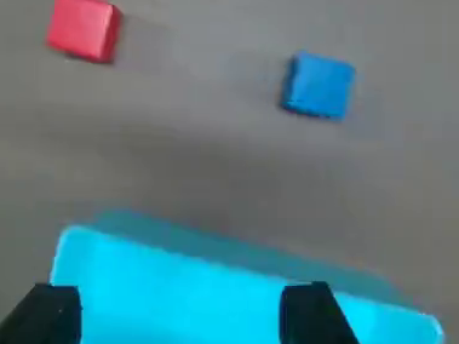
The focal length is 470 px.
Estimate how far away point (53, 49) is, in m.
0.45
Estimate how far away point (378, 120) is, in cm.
45.7
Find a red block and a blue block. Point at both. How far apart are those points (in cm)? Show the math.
Red block: at (84, 26), depth ≈ 40.1 cm
Blue block: at (319, 85), depth ≈ 40.4 cm
Gap across the image ≈ 20.8 cm
Depth gap = 40.4 - 40.1 = 0.3 cm
Straight-line distance = √(gap across the image² + depth gap²) = √(20.8² + 0.3²) = 20.8 cm
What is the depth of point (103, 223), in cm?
40.5
